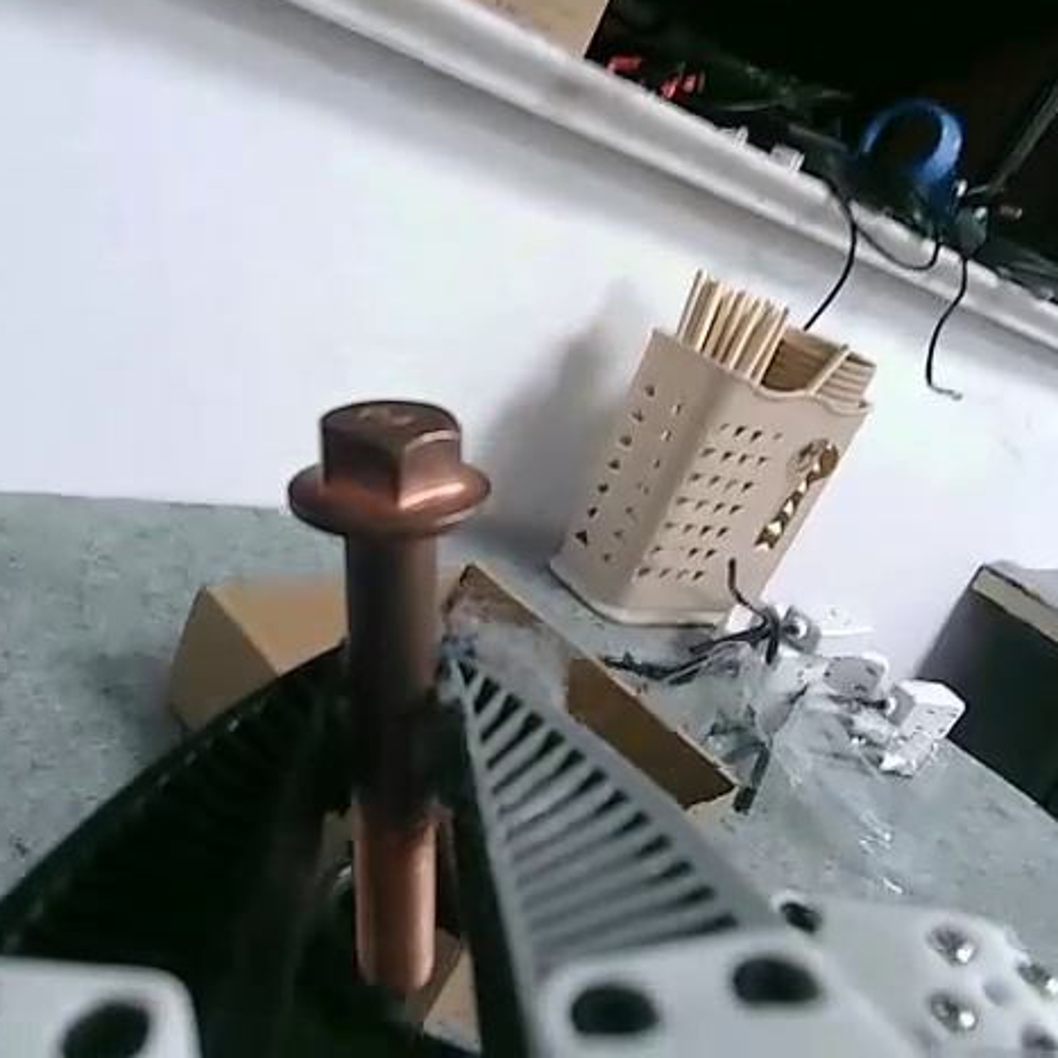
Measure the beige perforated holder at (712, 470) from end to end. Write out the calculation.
Actual size ~ 15.7 cm
Edge pixels: (649, 622), (754, 386)
Apparent size = sqrt((754 - 649)**2 + (622 - 386)**2) = 258 px
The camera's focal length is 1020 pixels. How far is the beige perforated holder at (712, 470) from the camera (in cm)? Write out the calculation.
Depth = focal length * actual size / apparent size = 1020 * 15.7 / 258 = 62.1 cm
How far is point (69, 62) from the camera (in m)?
0.397
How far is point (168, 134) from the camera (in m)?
0.432
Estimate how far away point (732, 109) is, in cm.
67.8
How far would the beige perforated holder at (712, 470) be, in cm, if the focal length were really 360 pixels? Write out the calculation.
Depth = focal length * actual size / apparent size = 360 * 15.7 / 258 = 21.9 cm
